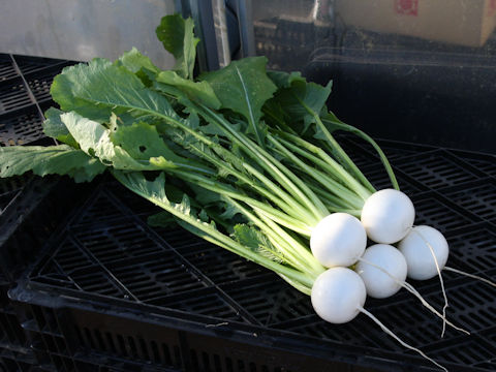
<question>Tell me how far it is between the turnip taproot at (338, 240) and the thin white root at (415, 295). A rough figure will do.</question>
<answer>around 4 in</answer>
<question>Which of the thin white root at (415, 295) and the green leafy top at (244, 90) is at the greater distance from the camera?</question>
<answer>the green leafy top</answer>
<question>how far away is the spot at pixel (451, 9) from the camera in this shot
A rough figure will do.</question>
<answer>around 43 in</answer>
<question>Which is the closer of the two, the spot at pixel (11, 126) or the wrinkled green leaf at (105, 92)?</question>
<answer>the wrinkled green leaf at (105, 92)</answer>
<question>Is the spot at pixel (239, 104) more in the foreground than the white turnip root at (388, 216)? Reply YES or NO.</question>
<answer>NO</answer>
<question>Let me check the distance from the green leafy top at (244, 90) to the spot at pixel (11, 126). A rough figure will do.</question>
<answer>around 14 in</answer>
<question>How far does the turnip taproot at (338, 240) lie from the point of view of this shot? A rough figure will do.</question>
<answer>around 34 in</answer>
